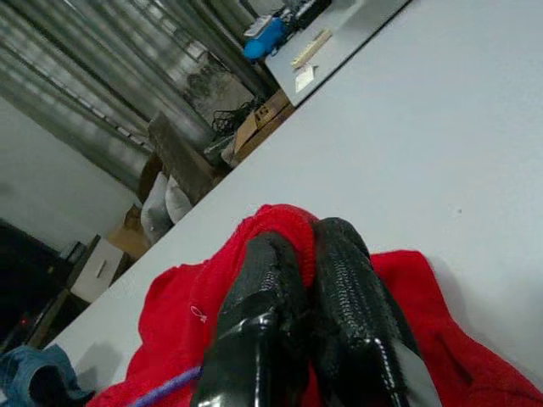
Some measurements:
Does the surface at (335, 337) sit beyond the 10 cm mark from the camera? no
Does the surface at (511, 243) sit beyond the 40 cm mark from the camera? no
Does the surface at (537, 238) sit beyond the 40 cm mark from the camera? no
